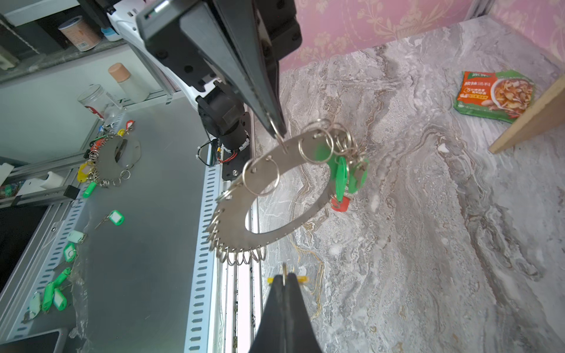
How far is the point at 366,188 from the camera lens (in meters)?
0.39

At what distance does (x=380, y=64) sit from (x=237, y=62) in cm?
58.3

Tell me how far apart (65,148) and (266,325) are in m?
1.38

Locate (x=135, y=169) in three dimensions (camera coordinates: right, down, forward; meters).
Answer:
(-0.410, -0.005, 0.546)

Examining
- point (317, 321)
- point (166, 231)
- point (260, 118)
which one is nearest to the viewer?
point (260, 118)

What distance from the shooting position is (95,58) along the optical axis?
662mm

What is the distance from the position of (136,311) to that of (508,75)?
0.88m

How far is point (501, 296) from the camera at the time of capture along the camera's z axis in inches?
10.77

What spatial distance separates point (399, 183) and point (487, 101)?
10.37 inches

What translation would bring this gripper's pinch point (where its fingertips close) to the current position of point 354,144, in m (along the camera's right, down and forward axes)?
(0.048, -0.067, 0.038)

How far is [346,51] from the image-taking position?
685mm

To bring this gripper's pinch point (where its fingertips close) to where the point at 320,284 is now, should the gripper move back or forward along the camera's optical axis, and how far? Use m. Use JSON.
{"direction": "forward", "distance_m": 0.230}

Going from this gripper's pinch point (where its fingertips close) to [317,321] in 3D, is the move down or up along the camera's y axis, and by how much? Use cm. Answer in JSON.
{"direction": "down", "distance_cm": 16.2}

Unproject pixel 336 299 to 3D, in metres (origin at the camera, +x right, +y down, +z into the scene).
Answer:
(0.082, 0.187, 0.310)

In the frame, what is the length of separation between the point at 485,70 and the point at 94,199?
102.3 cm

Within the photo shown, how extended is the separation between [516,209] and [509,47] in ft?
1.42

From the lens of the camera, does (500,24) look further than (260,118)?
Yes

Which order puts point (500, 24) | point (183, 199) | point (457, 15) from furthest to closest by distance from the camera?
point (457, 15) → point (500, 24) → point (183, 199)

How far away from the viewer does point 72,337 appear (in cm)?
35.4

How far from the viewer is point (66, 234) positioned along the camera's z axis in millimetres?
479

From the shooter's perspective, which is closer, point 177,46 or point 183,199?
point 177,46

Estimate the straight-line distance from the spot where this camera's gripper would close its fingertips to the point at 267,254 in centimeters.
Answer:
28.7

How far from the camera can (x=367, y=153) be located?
1.403ft

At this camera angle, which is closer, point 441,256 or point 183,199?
point 441,256

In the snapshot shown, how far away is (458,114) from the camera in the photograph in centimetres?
42.8

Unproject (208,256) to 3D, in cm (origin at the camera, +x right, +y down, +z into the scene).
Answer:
(-14.6, 15.4, 38.4)

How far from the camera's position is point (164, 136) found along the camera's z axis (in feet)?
1.95
